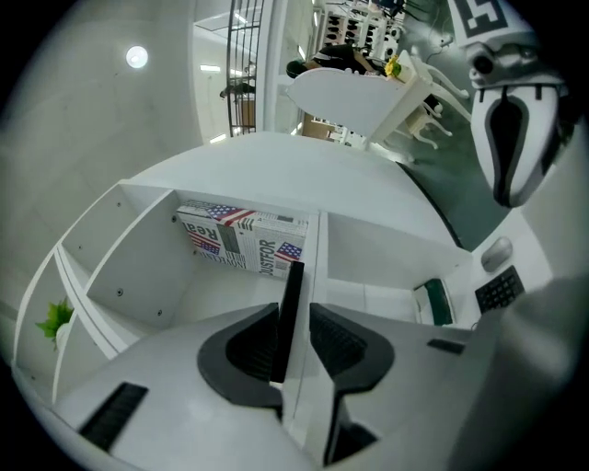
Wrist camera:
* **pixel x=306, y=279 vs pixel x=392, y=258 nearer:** Pixel x=306, y=279.
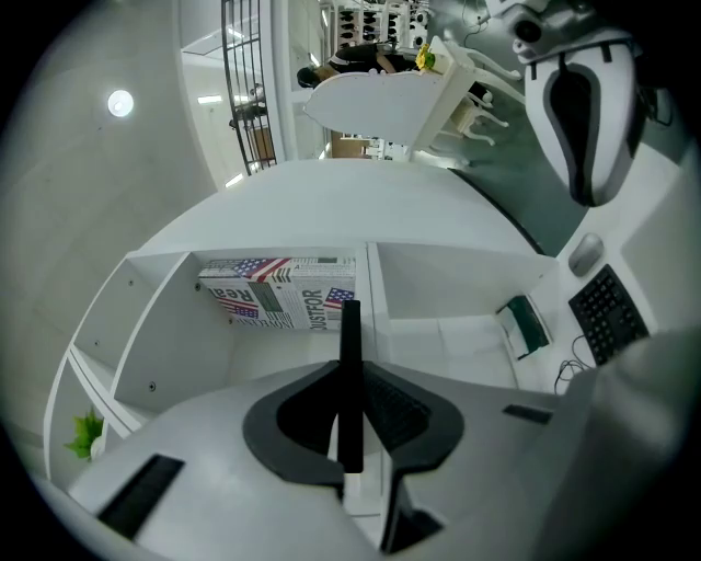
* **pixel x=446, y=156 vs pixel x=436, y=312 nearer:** Pixel x=436, y=312.
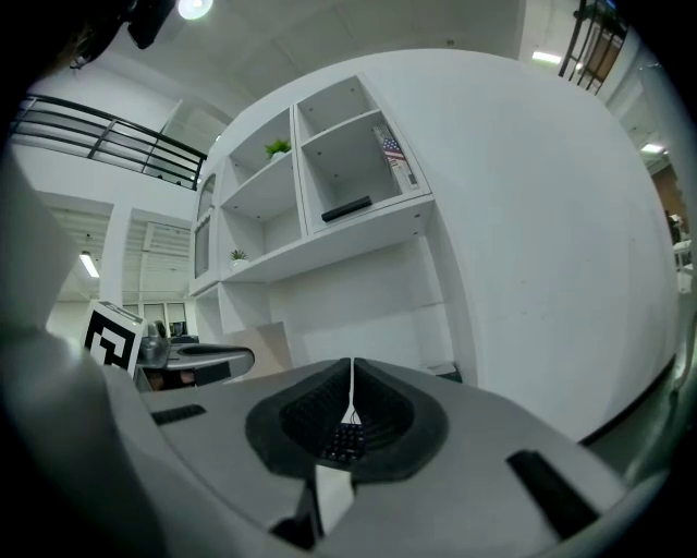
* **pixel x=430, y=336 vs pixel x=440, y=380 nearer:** Pixel x=440, y=380.
